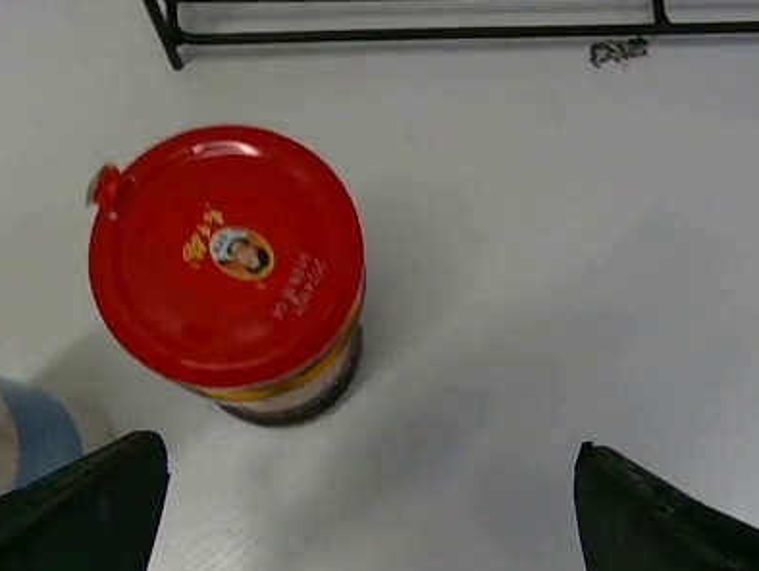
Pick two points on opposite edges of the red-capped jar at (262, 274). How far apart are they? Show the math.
Real size ≈ 6.4 cm
Edges: (91, 274), (363, 274)
Size in the image = 363 - 91 = 272 px
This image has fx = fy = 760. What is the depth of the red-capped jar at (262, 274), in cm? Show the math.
Depth = focal length · real size / size in the image = 760 · 6.4 / 272 = 17.9 cm
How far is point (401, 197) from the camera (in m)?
0.325
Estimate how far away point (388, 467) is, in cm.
30.7
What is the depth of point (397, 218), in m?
0.324
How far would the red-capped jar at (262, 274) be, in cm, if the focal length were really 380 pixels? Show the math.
Depth = focal length · real size / size in the image = 380 · 6.4 / 272 = 8.9 cm
